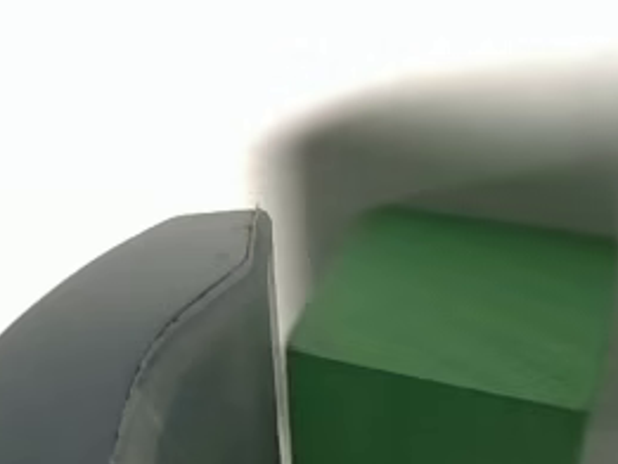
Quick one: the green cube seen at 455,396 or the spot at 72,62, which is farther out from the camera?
spot at 72,62
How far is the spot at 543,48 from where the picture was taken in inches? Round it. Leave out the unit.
5
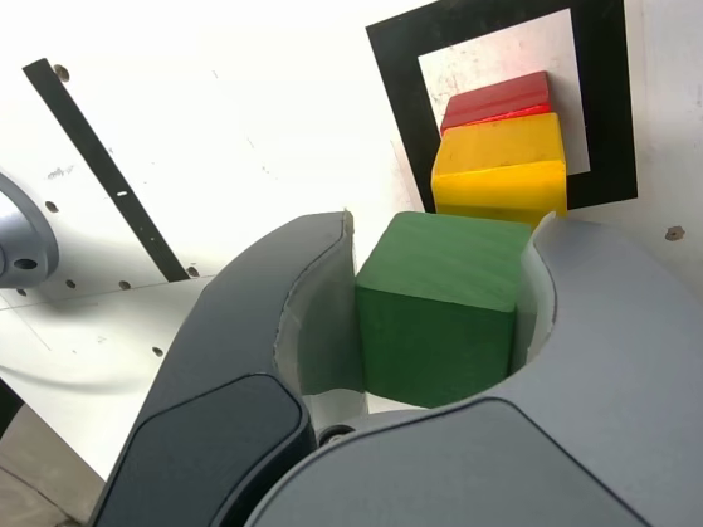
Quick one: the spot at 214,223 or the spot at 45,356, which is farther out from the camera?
spot at 45,356
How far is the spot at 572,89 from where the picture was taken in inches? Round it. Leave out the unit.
8
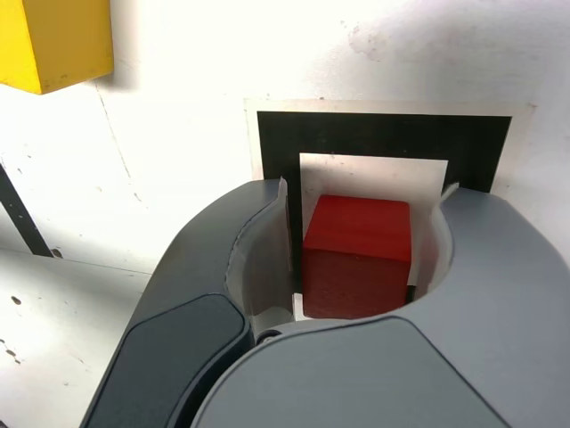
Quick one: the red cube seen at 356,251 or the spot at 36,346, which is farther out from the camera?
spot at 36,346
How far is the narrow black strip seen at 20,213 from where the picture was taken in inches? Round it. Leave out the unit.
9
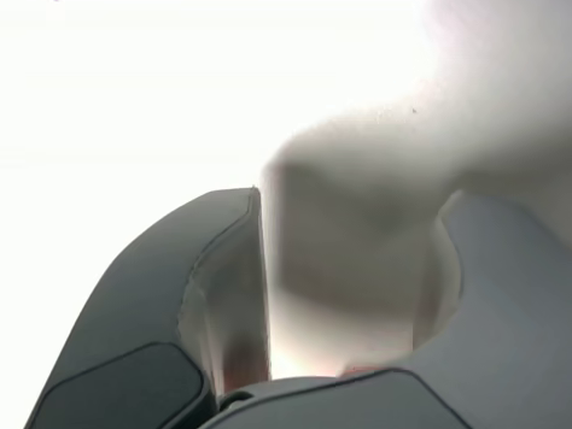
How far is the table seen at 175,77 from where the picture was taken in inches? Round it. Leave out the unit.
6
